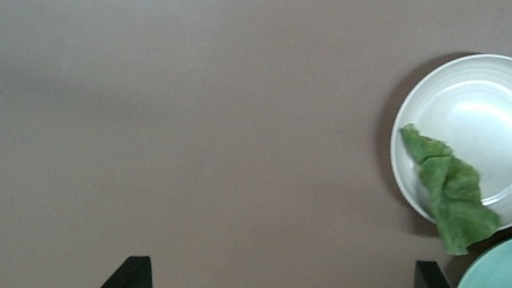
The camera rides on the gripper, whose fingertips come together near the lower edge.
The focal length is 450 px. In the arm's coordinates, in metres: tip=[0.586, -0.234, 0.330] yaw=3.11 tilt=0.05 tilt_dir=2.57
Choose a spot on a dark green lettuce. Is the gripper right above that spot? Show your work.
Dark green lettuce: at (452, 195)
Spot straight below the gripper: (291, 136)
Offset right in the image ≈ 0.175 m
Offset up in the image ≈ -0.066 m
Image right, in the arm's axes = (cos(yaw), sin(yaw)) = (cos(3.11), sin(3.11)) = (-1.000, 0.032)
Image up, in the arm's axes = (-sin(yaw), cos(yaw)) = (-0.032, -1.000)
Move = offset right × image right + offset up × image up = 0.175 × (-1.000, 0.032) + (-0.066) × (-0.032, -1.000) = (-0.173, 0.072) m
Target = tip + move = (0.586, -0.234) + (-0.173, 0.072) = (0.413, -0.162) m
Distance to move = √((-0.173)² + 0.072²) = 0.187 m
Lined up (within 0.02 m)? 0.187 ≥ 0.02, so no
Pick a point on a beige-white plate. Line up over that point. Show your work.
Beige-white plate: at (504, 120)
Spot straight below the gripper: (291, 136)
Offset right in the image ≈ 0.239 m
Offset up in the image ≈ 0.013 m
Image right, in the arm's axes = (cos(yaw), sin(yaw)) = (cos(3.11), sin(3.11)) = (-1.000, 0.032)
Image up, in the arm's axes = (-sin(yaw), cos(yaw)) = (-0.032, -1.000)
Move = offset right × image right + offset up × image up = 0.239 × (-1.000, 0.032) + 0.013 × (-0.032, -1.000) = (-0.239, -0.005) m
Target = tip + move = (0.586, -0.234) + (-0.239, -0.005) = (0.347, -0.239) m
Distance to move = √((-0.239)² + (-0.005)²) = 0.239 m
Lined up already (within 0.02 m)? 0.239 ≥ 0.02, so no
